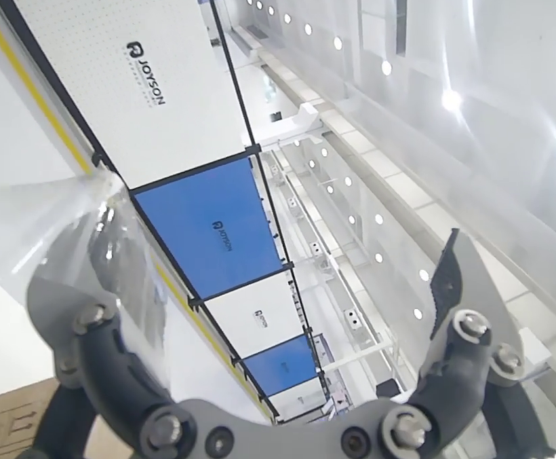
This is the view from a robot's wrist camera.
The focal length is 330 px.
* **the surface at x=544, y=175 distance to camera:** 6.52 m
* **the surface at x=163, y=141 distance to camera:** 2.27 m
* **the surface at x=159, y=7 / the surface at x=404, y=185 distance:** 9.22 m
